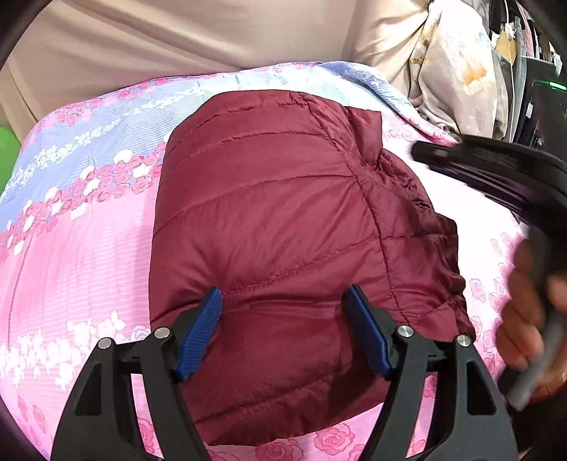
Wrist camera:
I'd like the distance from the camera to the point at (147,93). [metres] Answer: Approximately 0.372 metres.
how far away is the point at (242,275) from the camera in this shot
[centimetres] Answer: 11.5 centimetres or so.
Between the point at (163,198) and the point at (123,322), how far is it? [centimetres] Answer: roughly 12.1 centimetres
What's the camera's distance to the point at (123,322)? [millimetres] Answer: That's 145 millimetres.
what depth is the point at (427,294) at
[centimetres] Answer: Around 12.3 centimetres.
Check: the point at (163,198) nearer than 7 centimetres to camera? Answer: no
